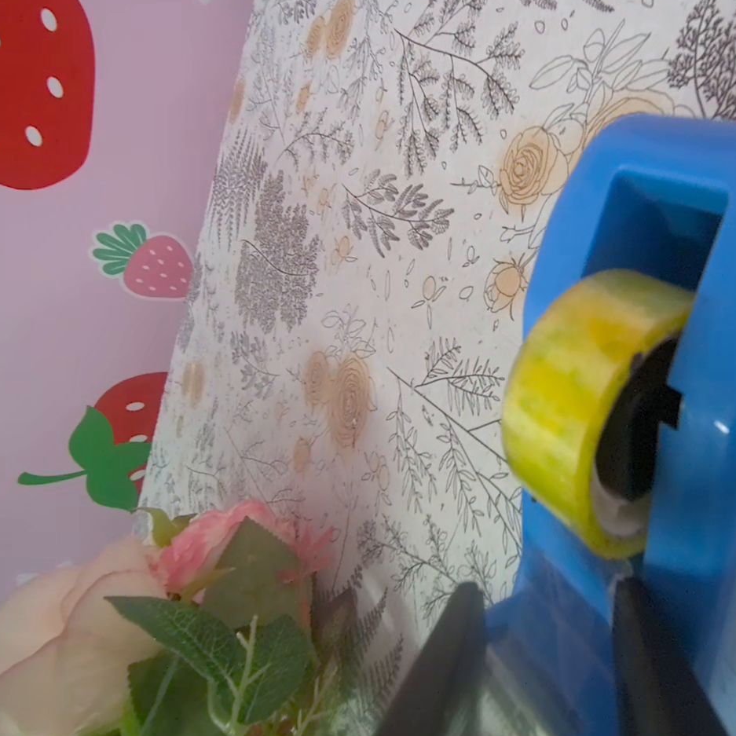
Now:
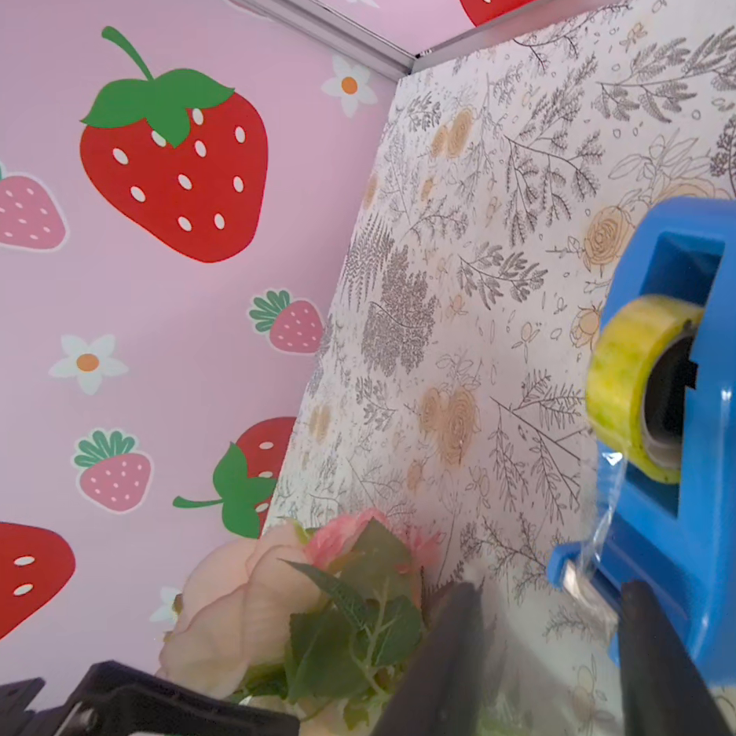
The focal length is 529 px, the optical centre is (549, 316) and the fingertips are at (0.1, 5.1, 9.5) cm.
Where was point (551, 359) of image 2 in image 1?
[461, 325]
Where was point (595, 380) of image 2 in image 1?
[525, 408]
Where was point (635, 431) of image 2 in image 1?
[583, 495]
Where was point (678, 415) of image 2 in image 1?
[647, 462]
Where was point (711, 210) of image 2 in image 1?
[700, 141]
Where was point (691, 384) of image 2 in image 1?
[671, 421]
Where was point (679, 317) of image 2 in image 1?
[653, 319]
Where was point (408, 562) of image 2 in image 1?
[295, 567]
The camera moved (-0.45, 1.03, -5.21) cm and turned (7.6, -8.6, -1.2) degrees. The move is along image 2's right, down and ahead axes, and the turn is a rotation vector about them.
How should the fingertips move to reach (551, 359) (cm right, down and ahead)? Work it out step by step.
Match in image 1: (461, 325)
Lens distortion: small, but non-square pixels can throw off triangulation
Depth ~ 25.4 cm
Right of the camera ~ 0.1 cm
Down from the camera ~ 1.9 cm
From the fingertips = (right, down, depth) - fingertips = (0.1, 1.9, 25.4) - (0.1, 5.1, 9.5) = (0.0, -3.2, 15.9) cm
Is that point where the fingertips would close? no
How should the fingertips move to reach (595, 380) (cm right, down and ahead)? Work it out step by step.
Match in image 1: (525, 408)
Lens distortion: small
Without the rotation = (525, 408) rotated by (-7.6, 8.6, 1.2) degrees = (602, 483)
Parallax in y = 483 - 380 = 103 px
Pixels from centre = 483 - 316 = 167 px
Depth = (focal length * move down - pixels from centre * move ahead) / parallax = (529 * 1.03 - 167 * (-5.21)) / 103 = (544.87 - (-870.07)) / 103 = 1414.94 / 103 = 13.7 cm
Right of the camera = (x - centre x) * depth / focal length = (595 - 549) * 13.7 / 529 = 1.2 cm
Down from the camera = (y - centre y) * depth / focal length = (380 - 316) * 13.7 / 529 = 1.7 cm
From the fingertips = (right, down, depth) - fingertips = (1.2, 1.7, 13.7) - (0.1, 5.1, 9.5) = (1.1, -3.4, 4.2) cm
Is that point where the fingertips would close? no
